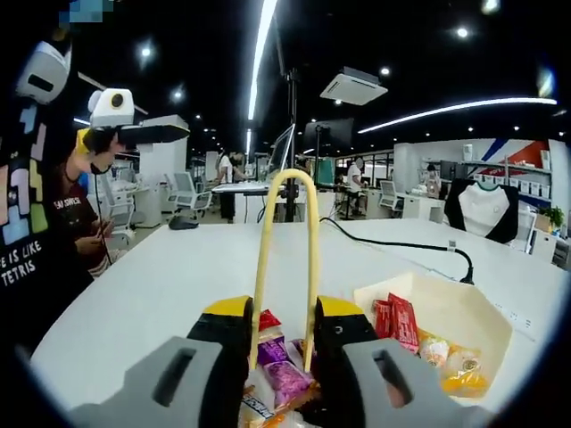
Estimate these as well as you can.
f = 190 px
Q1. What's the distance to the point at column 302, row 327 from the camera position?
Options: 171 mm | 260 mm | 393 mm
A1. 171 mm

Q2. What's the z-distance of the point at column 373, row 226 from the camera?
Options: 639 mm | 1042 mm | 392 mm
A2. 639 mm

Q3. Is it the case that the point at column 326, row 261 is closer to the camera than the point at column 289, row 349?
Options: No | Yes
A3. No

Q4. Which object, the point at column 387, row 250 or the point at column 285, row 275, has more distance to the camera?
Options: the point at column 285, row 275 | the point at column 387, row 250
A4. the point at column 387, row 250

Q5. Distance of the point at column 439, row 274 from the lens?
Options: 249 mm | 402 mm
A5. 249 mm

